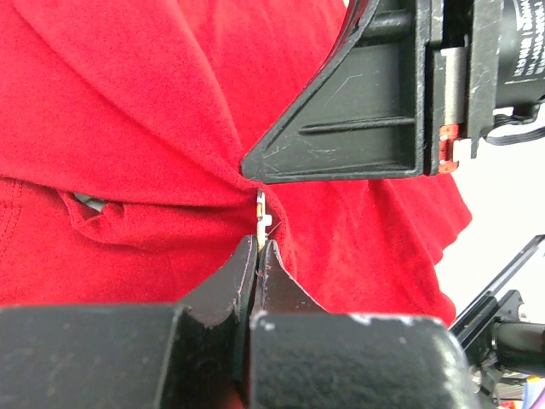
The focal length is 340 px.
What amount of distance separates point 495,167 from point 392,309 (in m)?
0.361

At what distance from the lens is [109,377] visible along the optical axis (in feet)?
0.097

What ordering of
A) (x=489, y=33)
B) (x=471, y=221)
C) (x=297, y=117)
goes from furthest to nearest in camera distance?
(x=471, y=221), (x=297, y=117), (x=489, y=33)

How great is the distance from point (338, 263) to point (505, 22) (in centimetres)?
22.8

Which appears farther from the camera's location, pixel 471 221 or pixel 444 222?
pixel 471 221

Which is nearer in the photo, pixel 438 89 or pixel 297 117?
pixel 438 89

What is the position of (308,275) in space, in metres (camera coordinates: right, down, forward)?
(0.034, 0.059, 0.297)

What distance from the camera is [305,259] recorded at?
298 mm

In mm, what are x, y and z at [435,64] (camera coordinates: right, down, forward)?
(62, -54, 125)

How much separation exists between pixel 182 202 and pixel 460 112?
0.462ft

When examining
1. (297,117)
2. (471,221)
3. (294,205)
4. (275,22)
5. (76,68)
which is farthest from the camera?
(471,221)

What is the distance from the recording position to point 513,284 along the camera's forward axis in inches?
19.67

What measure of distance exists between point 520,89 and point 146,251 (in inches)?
8.13

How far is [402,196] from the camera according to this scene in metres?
0.385

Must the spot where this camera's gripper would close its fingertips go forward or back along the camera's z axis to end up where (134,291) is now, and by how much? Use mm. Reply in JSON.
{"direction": "forward", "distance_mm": 50}

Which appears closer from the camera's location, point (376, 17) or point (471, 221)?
point (376, 17)

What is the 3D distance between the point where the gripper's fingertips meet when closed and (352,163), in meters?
0.057

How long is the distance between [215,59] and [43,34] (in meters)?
0.132

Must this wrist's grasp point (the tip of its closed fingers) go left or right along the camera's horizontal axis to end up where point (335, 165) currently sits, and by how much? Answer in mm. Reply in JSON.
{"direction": "right", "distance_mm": 35}

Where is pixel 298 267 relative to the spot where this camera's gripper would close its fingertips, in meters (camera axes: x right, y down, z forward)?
(0.029, 0.034, 0.141)

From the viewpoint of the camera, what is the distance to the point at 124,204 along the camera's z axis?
0.624 feet

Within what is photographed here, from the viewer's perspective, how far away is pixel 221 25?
299 mm

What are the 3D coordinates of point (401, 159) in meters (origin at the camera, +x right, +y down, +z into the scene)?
(0.059, -0.022, 0.150)

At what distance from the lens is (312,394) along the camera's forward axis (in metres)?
0.029

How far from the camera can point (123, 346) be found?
0.031m

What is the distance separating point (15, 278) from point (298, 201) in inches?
8.30

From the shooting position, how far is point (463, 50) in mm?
124
